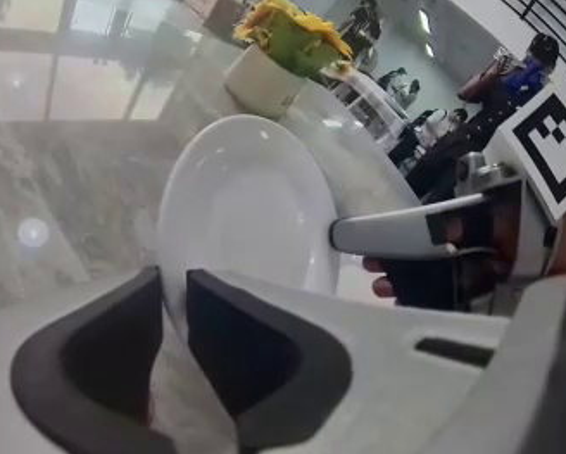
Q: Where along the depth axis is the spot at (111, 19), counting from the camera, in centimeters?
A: 24.1
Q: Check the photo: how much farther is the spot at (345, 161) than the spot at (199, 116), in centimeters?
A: 23.9
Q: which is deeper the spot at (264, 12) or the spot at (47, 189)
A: spot at (264, 12)
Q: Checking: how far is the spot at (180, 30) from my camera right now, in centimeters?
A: 36.7
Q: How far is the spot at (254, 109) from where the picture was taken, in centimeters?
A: 35.5
